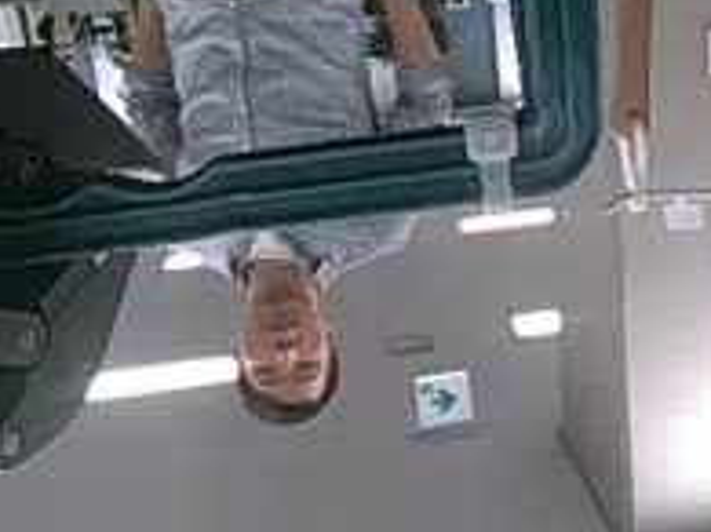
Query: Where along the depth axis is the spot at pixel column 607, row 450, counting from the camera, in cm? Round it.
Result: 266 cm
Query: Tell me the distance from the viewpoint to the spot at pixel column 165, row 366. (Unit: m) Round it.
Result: 3.87 m
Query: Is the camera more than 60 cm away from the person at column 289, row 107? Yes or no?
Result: yes
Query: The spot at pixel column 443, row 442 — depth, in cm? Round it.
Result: 337 cm
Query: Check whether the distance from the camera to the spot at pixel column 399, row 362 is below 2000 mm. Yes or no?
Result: no
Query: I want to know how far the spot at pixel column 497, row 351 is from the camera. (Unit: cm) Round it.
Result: 357 cm
